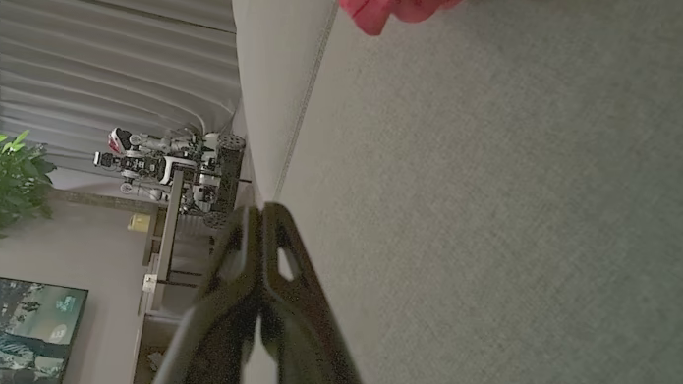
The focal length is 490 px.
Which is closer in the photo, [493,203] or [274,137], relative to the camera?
[493,203]

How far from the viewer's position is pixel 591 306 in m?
0.179

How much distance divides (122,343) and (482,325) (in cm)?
316.3

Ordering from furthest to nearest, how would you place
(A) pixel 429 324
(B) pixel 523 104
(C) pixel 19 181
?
(C) pixel 19 181, (A) pixel 429 324, (B) pixel 523 104

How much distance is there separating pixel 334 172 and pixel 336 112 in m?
0.050

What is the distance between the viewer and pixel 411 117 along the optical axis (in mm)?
276

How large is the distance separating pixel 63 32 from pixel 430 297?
4.264m

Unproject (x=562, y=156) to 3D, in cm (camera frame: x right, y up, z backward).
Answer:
(7.7, 1.3, -18.8)

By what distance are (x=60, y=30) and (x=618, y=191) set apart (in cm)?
433.6

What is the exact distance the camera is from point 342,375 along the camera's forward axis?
2.67 inches

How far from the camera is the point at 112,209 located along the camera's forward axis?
3689 mm

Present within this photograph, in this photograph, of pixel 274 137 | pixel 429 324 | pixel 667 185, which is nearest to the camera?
pixel 667 185

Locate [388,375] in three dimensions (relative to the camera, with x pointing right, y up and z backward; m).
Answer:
(0.023, -0.095, -0.276)

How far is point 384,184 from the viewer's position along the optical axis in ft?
0.971

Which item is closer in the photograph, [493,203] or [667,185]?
[667,185]

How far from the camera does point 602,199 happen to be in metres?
0.175

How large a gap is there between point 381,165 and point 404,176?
0.092 feet

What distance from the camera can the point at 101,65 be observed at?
380.7cm

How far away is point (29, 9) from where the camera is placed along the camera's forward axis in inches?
135.23

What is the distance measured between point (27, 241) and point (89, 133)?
121.8 centimetres

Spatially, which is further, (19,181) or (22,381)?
(19,181)

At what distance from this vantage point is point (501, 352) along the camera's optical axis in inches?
8.26

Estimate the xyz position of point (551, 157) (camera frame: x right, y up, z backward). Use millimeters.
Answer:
(75, 13, -193)
